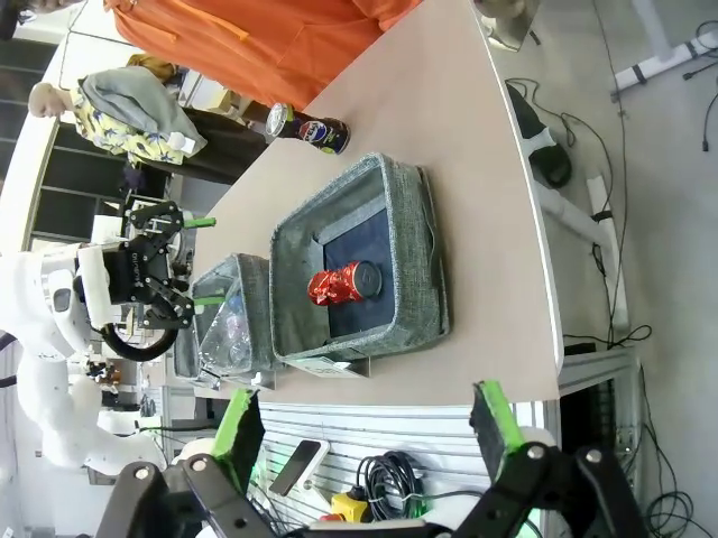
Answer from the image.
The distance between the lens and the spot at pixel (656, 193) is 939 mm.
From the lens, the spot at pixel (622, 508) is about 66 mm away.
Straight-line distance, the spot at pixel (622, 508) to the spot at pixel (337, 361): 492 mm.
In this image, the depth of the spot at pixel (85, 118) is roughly 1410 mm.
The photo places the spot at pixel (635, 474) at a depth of 875 mm.
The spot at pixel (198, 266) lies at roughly 1291 mm from the camera.
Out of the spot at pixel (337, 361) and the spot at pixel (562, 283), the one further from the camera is the spot at pixel (562, 283).
